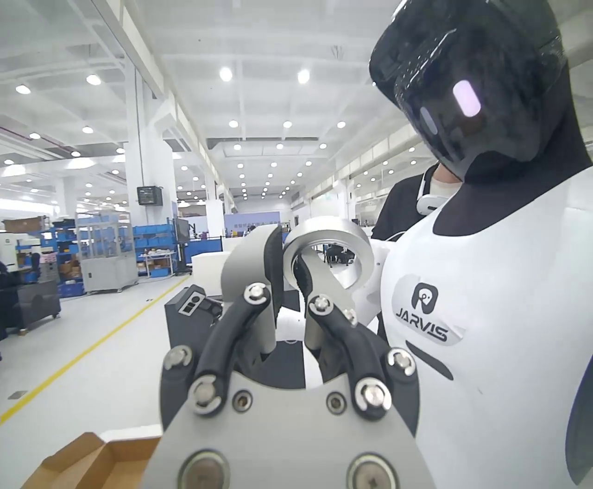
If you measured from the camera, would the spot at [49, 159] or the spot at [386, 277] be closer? the spot at [386, 277]
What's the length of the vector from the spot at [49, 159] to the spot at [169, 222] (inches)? 150.6 inches
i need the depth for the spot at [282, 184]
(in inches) 330.5 inches
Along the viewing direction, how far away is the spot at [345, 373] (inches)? 2.8 inches
